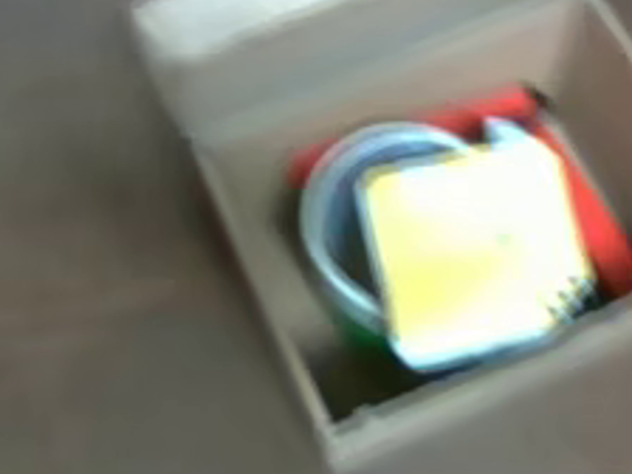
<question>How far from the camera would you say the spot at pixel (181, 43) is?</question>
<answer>50.6 cm from the camera.</answer>
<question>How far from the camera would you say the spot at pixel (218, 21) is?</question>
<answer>50.6 cm from the camera.</answer>
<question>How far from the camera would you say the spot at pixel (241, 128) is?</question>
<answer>39.8 cm from the camera.</answer>
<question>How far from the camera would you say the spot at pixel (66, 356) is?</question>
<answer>45.9 cm from the camera.</answer>
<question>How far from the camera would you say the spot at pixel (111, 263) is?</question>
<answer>47.7 cm from the camera.</answer>
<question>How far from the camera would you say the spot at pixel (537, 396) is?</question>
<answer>44.0 cm from the camera.</answer>
